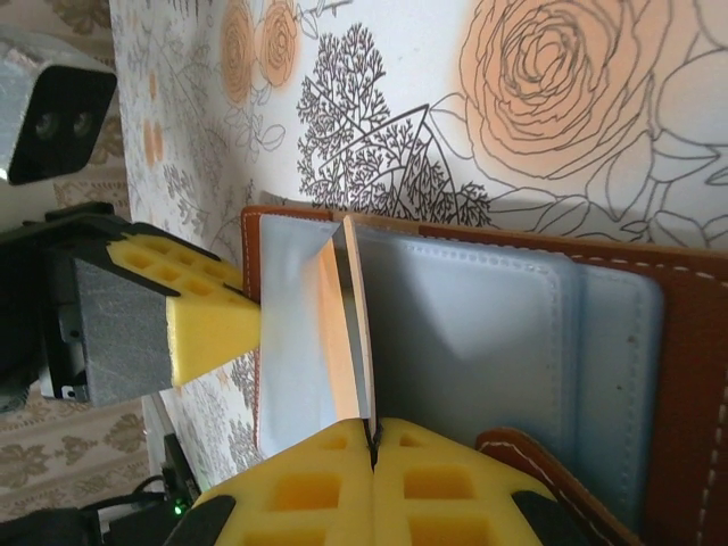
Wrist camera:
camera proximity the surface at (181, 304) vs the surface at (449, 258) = surface at (449, 258)
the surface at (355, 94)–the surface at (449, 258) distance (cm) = 5.7
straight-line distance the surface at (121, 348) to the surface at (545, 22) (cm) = 15.7
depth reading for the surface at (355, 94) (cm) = 11.6
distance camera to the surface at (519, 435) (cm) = 7.3
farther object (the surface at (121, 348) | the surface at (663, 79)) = surface at (121, 348)
